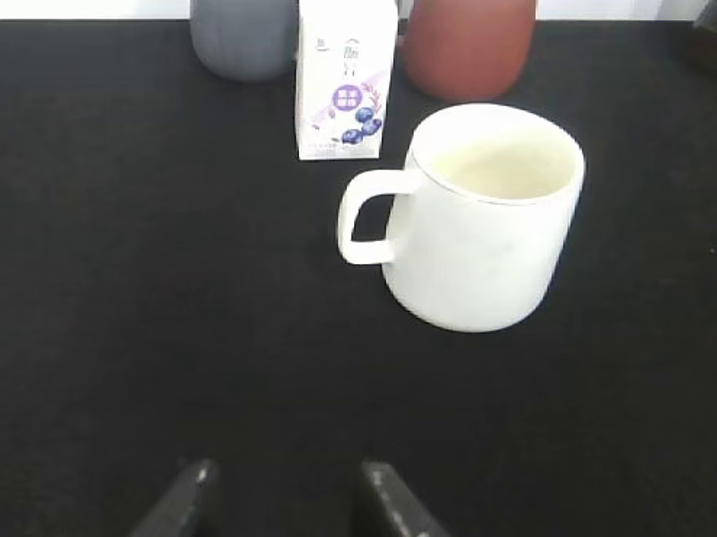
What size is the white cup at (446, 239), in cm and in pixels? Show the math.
Physical span ≈ 11.0 cm
Edge pixels: (421, 316), (491, 104)
Apparent span = sqrt((491 - 421)^2 + (316 - 104)^2) = 223 px
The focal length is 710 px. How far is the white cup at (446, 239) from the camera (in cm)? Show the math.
Depth = focal length * physical span / apparent span = 710 * 11.0 / 223 = 35.0 cm
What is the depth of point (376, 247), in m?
0.380
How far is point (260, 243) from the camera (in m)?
0.419
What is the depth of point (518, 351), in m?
0.366
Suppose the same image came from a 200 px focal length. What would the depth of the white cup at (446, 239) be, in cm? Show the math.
Depth = focal length * physical span / apparent span = 200 * 11.0 / 223 = 9.9 cm
